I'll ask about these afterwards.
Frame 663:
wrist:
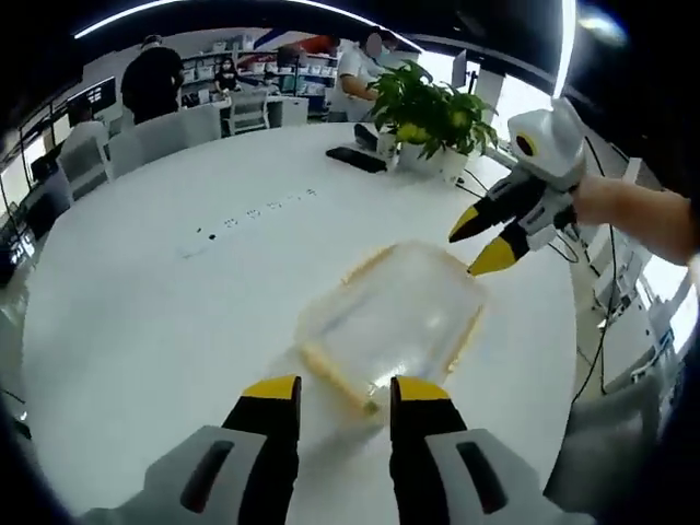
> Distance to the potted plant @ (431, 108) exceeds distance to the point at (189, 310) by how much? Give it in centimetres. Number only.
22
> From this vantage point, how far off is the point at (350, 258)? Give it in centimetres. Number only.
31
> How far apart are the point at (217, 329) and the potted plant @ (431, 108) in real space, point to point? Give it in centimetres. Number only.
62
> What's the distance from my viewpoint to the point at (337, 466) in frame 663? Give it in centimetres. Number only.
14
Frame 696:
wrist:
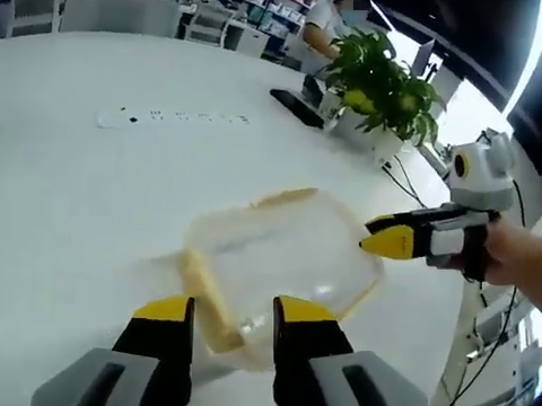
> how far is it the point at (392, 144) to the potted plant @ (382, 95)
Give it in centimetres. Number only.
14
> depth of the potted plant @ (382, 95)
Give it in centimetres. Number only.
51
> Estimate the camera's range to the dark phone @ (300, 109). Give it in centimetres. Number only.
60
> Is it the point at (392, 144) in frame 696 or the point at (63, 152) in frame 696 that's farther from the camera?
point at (392, 144) in frame 696
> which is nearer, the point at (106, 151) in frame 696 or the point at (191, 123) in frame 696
point at (106, 151) in frame 696
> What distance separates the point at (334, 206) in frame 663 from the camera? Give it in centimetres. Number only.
40
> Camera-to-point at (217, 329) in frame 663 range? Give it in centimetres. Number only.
20
